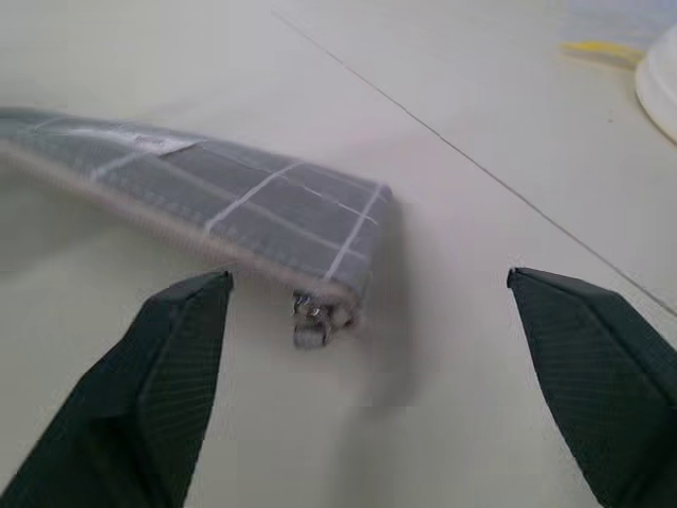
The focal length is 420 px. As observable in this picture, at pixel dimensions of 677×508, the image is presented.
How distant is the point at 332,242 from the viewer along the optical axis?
0.460 feet

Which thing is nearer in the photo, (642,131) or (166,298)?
(166,298)

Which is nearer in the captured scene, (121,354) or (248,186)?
(121,354)

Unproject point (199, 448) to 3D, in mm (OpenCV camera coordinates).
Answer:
(-24, 35, 75)

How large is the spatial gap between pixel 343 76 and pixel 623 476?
299 millimetres

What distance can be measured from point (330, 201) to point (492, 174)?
114mm

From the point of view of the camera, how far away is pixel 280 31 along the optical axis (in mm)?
361

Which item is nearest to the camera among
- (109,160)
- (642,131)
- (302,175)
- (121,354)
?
(121,354)

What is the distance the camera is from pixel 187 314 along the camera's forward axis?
0.073 m

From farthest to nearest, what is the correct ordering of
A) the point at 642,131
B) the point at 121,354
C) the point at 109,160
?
the point at 642,131, the point at 109,160, the point at 121,354

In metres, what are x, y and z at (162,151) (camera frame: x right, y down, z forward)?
(-0.065, -0.039, 0.158)

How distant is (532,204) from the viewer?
223mm

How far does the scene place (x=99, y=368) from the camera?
0.202ft

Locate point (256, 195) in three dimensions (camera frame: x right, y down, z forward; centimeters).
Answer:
(-2.8, -2.1, 15.1)

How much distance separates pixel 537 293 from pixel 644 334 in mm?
26

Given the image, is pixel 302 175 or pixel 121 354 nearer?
pixel 121 354

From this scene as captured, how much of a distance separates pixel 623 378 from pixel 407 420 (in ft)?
0.267

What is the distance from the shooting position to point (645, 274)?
19.4cm

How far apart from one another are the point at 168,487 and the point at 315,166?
0.173m

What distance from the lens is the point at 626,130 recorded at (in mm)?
281

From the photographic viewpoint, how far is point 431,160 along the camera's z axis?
0.799ft

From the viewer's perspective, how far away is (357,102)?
28.5cm

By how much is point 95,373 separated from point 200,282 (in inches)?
1.18
